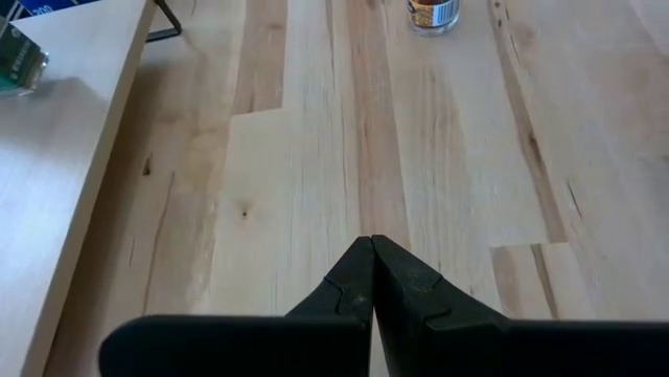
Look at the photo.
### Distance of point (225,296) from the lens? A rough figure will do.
22 cm.

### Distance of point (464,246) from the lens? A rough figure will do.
20 cm.

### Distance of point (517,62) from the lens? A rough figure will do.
24 cm.

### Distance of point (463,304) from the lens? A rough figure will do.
6 cm.

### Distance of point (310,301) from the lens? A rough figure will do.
6 cm.

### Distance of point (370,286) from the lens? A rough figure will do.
7 cm.

